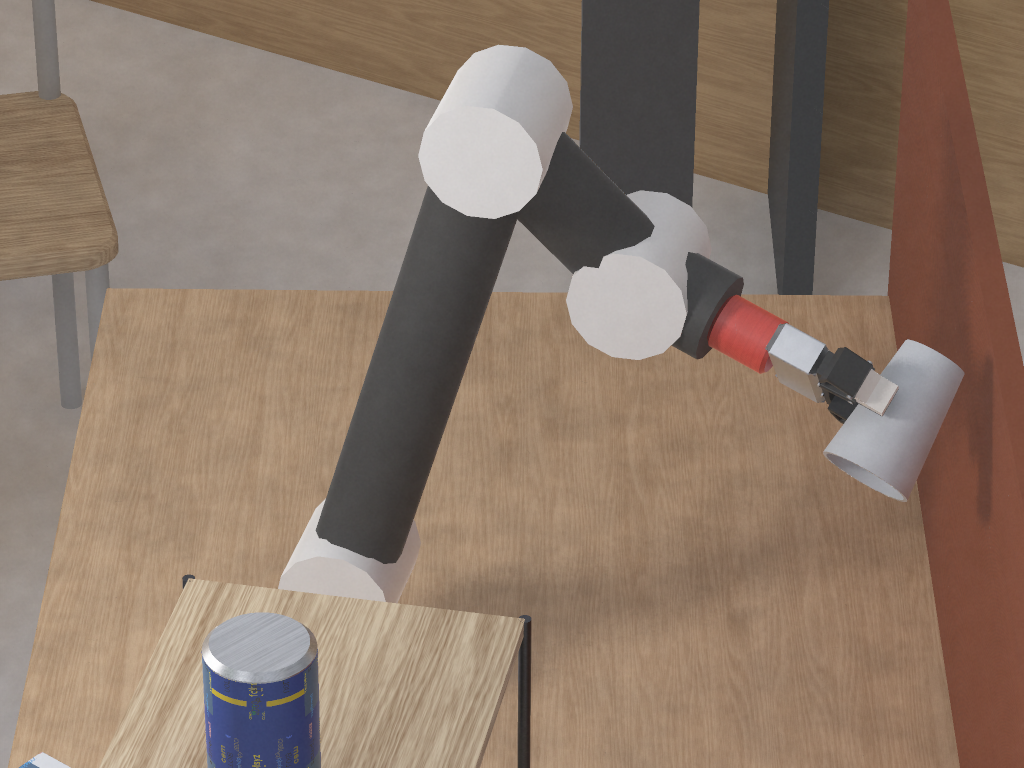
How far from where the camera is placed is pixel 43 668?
2952mm

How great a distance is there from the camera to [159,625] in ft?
9.853

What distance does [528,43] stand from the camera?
5404 mm

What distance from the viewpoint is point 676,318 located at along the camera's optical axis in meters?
2.673

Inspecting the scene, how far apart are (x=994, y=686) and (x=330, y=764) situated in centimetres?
65.4

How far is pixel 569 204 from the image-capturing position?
2627 mm

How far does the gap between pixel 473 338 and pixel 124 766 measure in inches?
24.74

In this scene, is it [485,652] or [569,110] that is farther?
[569,110]

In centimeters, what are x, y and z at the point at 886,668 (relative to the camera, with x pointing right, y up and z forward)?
(30.5, -23.2, 295.8)

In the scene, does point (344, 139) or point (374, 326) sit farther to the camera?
point (344, 139)

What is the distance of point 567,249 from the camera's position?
8.713 ft

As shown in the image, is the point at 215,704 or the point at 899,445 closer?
the point at 215,704

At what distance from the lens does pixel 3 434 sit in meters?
4.747

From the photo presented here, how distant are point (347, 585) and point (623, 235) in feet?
1.202

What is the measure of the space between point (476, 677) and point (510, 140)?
47.3 centimetres

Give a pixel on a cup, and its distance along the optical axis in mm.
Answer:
(903, 425), 2630 mm

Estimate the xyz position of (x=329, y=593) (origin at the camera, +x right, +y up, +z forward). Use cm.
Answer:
(-14.1, -16.2, 281.1)

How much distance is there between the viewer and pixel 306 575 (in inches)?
110.53
